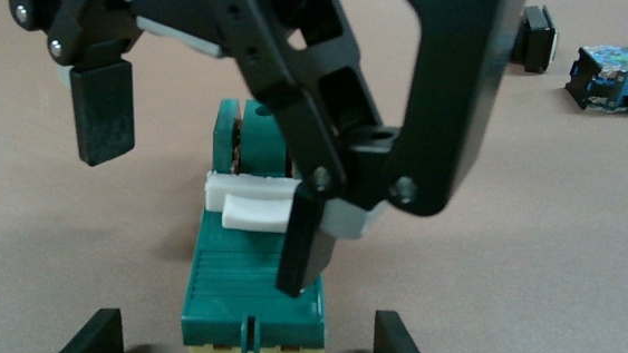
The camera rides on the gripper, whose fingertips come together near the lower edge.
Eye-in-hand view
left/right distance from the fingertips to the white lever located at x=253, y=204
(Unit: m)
0.003m right
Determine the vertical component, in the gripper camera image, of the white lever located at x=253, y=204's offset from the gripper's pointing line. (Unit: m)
0.054m up
